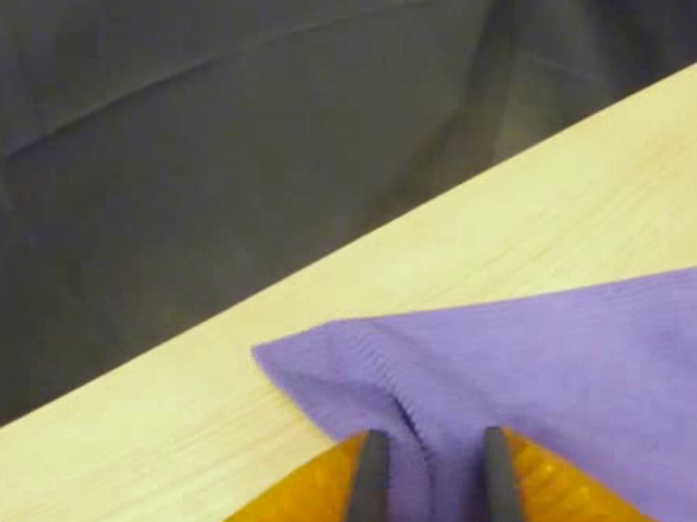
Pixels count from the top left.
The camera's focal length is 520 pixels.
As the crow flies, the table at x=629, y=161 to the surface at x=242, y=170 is 52.9cm.
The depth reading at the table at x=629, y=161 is 29.3cm.
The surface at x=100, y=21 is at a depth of 46.2cm.
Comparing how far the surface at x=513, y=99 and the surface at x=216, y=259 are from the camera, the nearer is the surface at x=216, y=259.
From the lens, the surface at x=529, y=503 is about 9.8cm away.
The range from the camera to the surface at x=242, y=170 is 69.5cm.
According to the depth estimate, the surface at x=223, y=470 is 17.4cm from the camera.
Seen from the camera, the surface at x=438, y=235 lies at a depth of 26.4cm.
